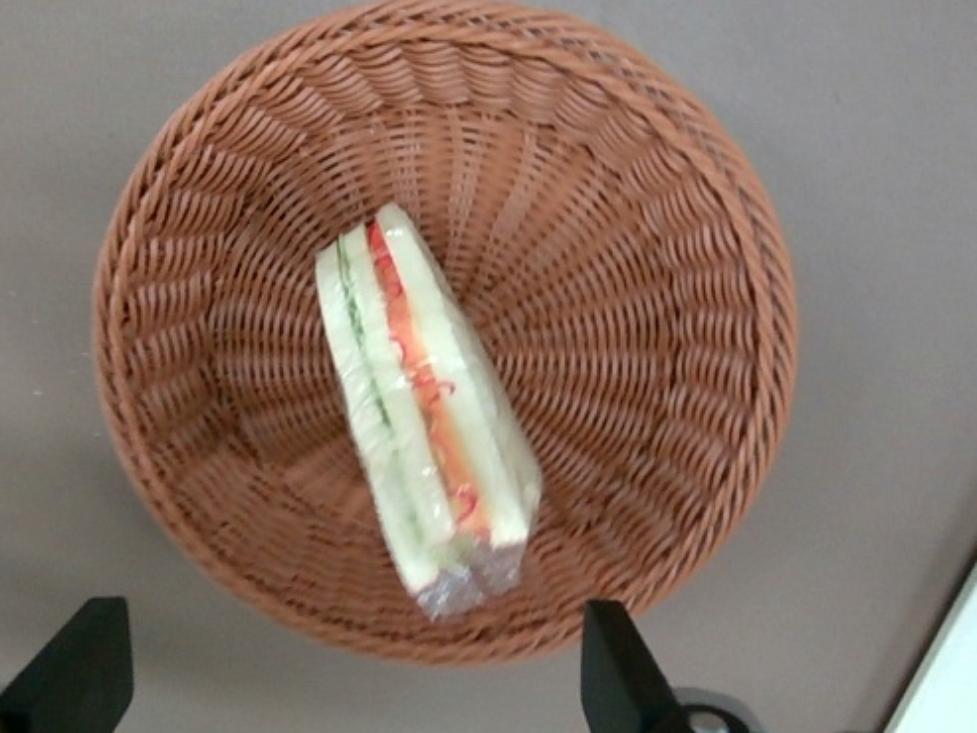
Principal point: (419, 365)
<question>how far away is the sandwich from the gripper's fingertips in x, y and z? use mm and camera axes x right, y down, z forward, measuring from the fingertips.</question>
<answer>(12, -38, 120)</answer>
